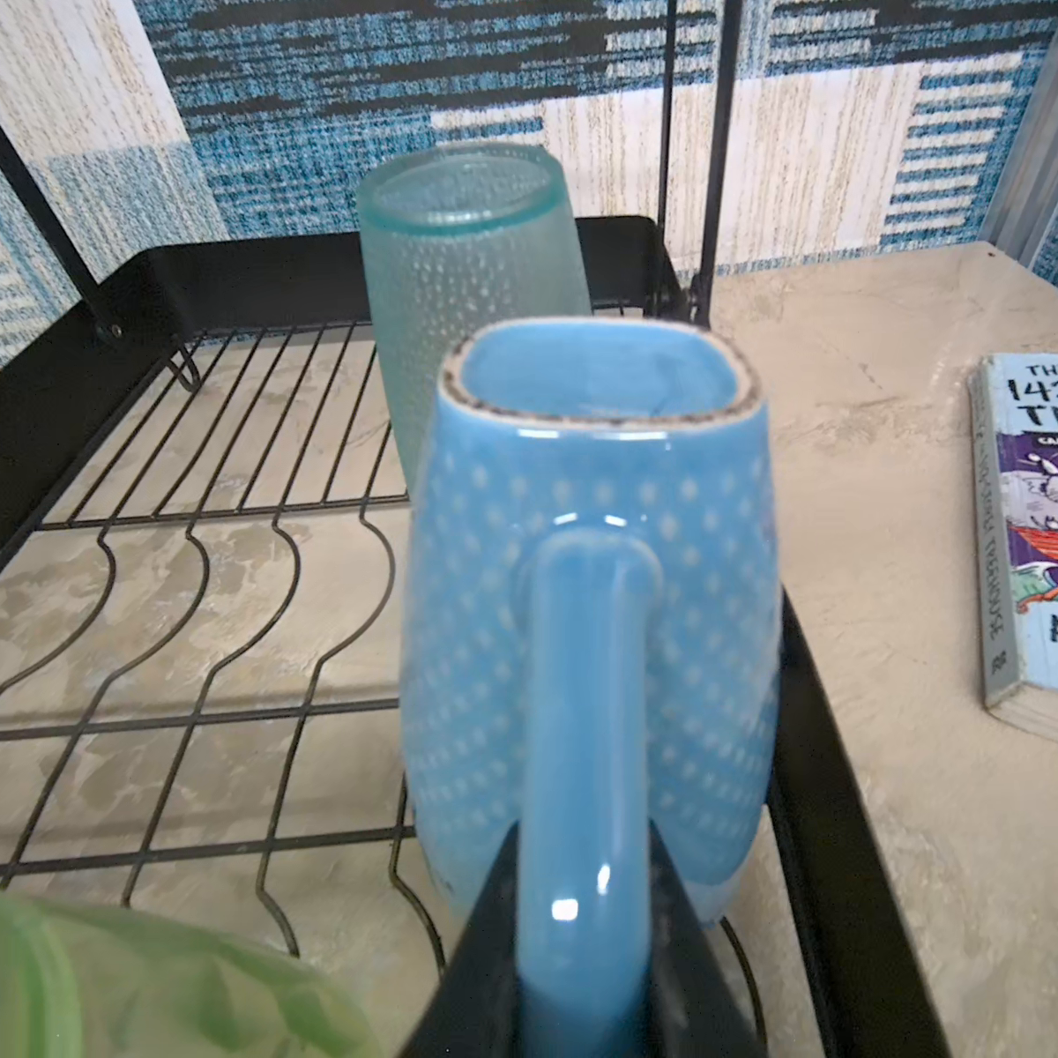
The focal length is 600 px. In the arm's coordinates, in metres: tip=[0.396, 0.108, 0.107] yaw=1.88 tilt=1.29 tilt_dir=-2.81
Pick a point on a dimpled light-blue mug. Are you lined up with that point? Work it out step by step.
Dimpled light-blue mug: at (559, 468)
Spot straight below the gripper: (585, 863)
Error right in the image ≈ -0.001 m
Error up in the image ≈ 0.034 m
Image right, in the arm's axes = (cos(yaw), sin(yaw)) = (cos(1.88), sin(1.88)) = (-0.304, 0.953)
Image up, in the arm's axes = (-sin(yaw), cos(yaw)) = (-0.953, -0.304)
Move = error right × image right + error up × image up = -0.001 × (-0.304, 0.953) + 0.034 × (-0.953, -0.304) = (-0.032, -0.011) m
New position = tip + move = (0.396, 0.108) + (-0.032, -0.011) = (0.364, 0.097) m
Distance to move = √((-0.032)² + (-0.011)²) = 0.034 m
Lined up (within 0.02 m)? 0.034 ≥ 0.02, so no
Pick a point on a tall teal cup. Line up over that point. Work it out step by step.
Tall teal cup: at (465, 218)
Spot straight below the gripper: (585, 863)
Error right in the image ≈ -0.027 m
Error up in the image ≈ 0.124 m
Image right, in the arm's axes = (cos(yaw), sin(yaw)) = (cos(1.88), sin(1.88)) = (-0.304, 0.953)
Image up, in the arm's axes = (-sin(yaw), cos(yaw)) = (-0.953, -0.304)
Move = error right × image right + error up × image up = -0.027 × (-0.304, 0.953) + 0.124 × (-0.953, -0.304) = (-0.110, -0.063) m
New position = tip + move = (0.396, 0.108) + (-0.110, -0.063) = (0.286, 0.045) m
Distance to move = √((-0.110)² + (-0.063)²) = 0.127 m
Lined up before the move (within 0.02 m)? 0.127 ≥ 0.02, so no
